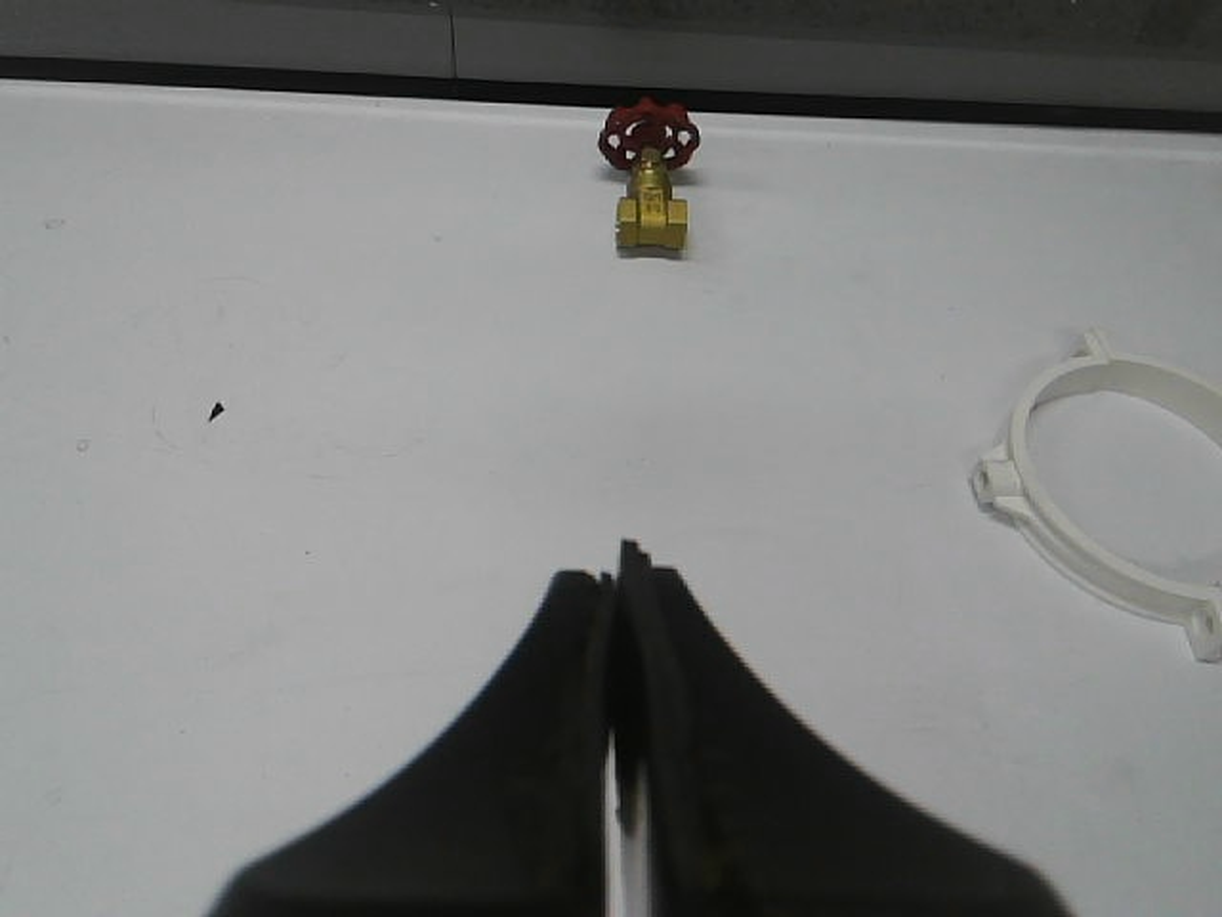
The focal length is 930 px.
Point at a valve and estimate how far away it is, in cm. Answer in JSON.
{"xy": [652, 138], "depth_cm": 48.6}
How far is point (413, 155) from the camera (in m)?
0.510
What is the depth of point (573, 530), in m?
0.375
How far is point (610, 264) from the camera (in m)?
0.470
